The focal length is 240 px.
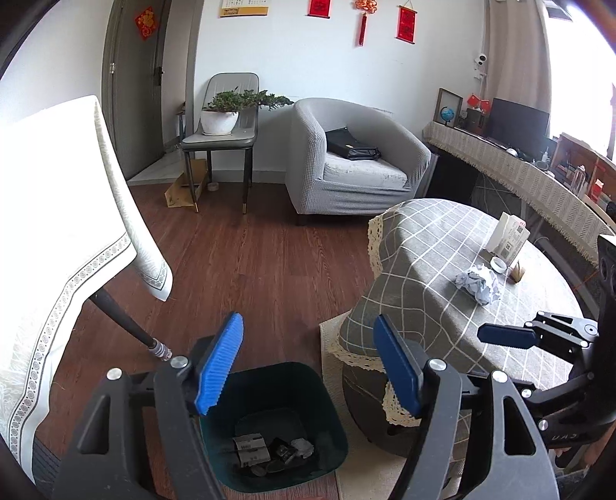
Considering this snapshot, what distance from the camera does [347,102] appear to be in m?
1.325

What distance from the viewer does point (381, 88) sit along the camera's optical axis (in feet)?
4.255

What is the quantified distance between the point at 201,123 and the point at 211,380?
1415 mm

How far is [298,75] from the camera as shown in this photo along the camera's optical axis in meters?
1.223

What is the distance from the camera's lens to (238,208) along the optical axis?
53.43 inches

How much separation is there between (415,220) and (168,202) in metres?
1.452

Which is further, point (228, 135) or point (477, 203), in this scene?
point (477, 203)

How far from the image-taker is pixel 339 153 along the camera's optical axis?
121.5cm

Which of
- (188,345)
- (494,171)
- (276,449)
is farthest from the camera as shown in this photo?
(494,171)

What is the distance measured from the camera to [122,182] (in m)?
0.292

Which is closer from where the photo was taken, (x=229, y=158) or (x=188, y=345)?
(x=188, y=345)

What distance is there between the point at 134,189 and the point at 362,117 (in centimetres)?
182.4

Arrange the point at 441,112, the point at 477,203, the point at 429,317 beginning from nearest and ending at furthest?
1. the point at 429,317
2. the point at 441,112
3. the point at 477,203

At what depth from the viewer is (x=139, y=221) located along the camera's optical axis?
351 millimetres

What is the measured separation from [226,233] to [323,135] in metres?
0.667

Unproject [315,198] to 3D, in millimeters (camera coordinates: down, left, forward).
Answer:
(-271, -43, 1109)

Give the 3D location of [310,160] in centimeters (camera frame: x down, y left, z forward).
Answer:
(-41.1, -1.7, 97.8)

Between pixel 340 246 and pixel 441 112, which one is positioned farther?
pixel 441 112

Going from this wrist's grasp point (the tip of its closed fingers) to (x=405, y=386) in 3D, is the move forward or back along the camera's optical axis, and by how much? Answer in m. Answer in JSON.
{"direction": "back", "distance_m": 0.060}

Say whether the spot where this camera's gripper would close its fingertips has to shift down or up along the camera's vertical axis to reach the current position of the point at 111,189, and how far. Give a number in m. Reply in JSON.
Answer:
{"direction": "up", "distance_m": 0.140}

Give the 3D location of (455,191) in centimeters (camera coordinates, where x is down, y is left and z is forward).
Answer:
(-49.5, -115.9, 153.0)

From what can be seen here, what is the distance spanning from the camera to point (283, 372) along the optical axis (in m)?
0.410

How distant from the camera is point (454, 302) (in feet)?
0.735

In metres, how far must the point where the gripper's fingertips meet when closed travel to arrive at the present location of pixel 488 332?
0.148

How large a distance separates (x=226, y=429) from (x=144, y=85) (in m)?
2.700

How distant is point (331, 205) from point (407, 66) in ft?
4.134

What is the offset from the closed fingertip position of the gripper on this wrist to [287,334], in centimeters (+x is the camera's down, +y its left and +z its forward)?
(22.9, 6.4, 62.7)
